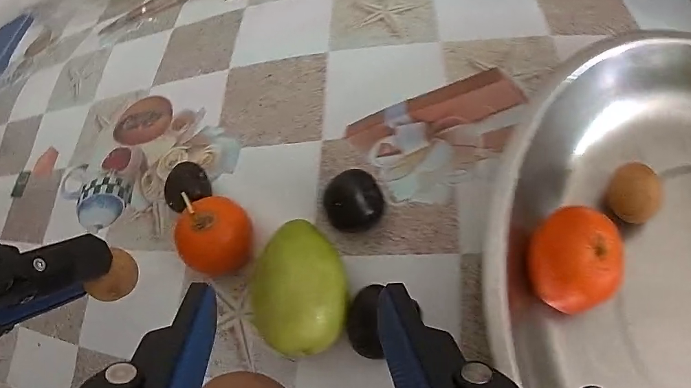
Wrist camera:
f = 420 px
From the viewpoint of this photo, the green fruit located at [296, 288] is 148 mm away.
From the viewpoint of this photo, the dark fruit located at [354, 201] is 172 mm away.
From the viewpoint of this photo, the small brown fruit located at [632, 195] is 130 mm away.
Side to side, the width of the dark fruit located at [354, 201] is about 25 mm.
